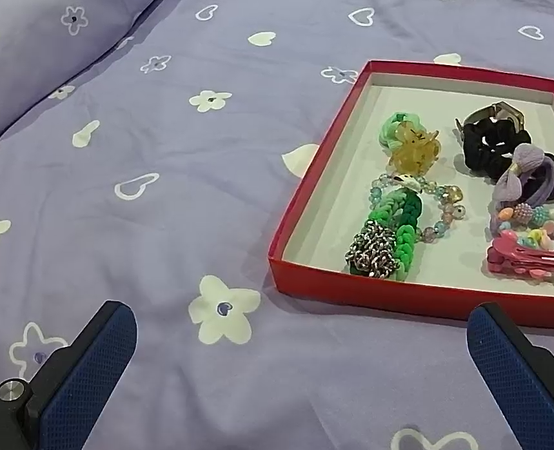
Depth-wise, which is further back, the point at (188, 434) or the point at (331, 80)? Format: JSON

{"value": "point at (331, 80)"}

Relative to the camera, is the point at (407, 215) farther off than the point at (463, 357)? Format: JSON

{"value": true}

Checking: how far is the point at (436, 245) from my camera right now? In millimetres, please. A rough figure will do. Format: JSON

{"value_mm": 232}

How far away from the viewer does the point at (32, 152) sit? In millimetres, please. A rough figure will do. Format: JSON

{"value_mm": 370}

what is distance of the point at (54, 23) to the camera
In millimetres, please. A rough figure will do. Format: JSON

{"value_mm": 433}

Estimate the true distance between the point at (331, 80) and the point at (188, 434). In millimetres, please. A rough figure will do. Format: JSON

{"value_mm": 356}

